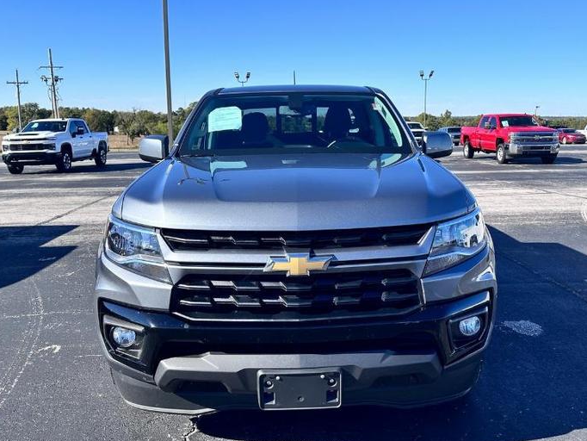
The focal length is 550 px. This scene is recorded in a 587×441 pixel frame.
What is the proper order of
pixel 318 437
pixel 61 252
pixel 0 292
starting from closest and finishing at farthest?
pixel 318 437 → pixel 0 292 → pixel 61 252

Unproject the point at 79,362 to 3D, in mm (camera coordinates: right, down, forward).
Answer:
(-1462, 966, 3904)

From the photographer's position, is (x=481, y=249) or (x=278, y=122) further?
(x=278, y=122)

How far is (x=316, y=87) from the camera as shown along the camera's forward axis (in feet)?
15.3

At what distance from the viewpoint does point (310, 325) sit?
236 cm

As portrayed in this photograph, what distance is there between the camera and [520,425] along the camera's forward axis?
2959 millimetres

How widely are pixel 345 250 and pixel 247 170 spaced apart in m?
0.94

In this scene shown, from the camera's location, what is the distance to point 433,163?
3.53 metres

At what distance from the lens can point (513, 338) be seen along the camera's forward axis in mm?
4078

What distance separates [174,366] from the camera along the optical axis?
243 centimetres

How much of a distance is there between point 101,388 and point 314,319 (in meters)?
1.82

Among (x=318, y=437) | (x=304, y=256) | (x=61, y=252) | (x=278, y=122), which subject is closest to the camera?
(x=304, y=256)

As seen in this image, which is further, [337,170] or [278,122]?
[278,122]

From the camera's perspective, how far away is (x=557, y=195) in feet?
38.3

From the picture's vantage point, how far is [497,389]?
3.32 metres

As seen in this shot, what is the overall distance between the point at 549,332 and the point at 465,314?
2.10 meters

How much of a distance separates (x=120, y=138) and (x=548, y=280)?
72.9 metres

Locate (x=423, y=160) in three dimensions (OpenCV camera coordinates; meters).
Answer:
(0.83, -0.38, 3.49)

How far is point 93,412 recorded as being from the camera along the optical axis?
3.23 metres

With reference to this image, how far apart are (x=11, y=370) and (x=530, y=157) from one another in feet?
68.5

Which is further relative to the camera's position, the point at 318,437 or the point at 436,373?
the point at 318,437

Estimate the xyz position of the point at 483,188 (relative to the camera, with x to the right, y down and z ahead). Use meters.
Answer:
(4.60, -0.78, 13.27)

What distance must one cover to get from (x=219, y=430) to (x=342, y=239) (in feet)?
4.35
